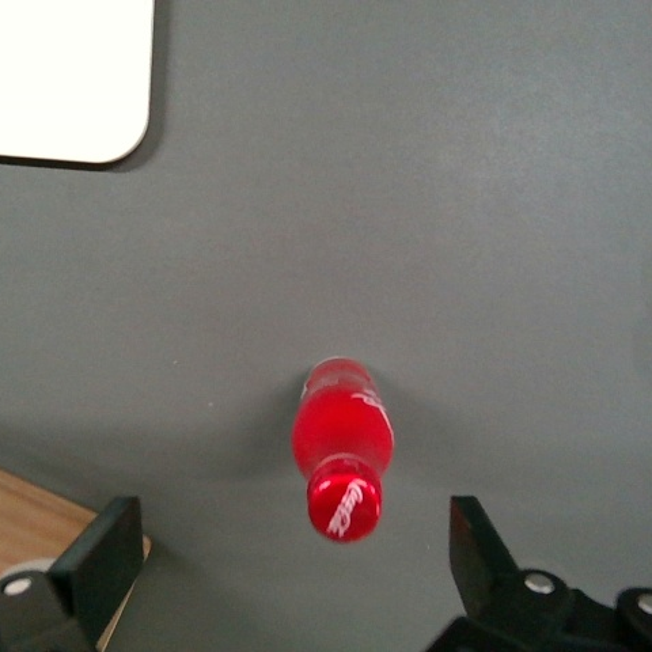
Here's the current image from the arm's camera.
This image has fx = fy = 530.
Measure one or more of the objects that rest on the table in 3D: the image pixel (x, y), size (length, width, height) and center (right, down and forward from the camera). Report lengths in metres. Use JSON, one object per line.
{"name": "red bottle", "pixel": [342, 439], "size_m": [0.045, 0.037, 0.187], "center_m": [0.007, 0.047, 0.276]}

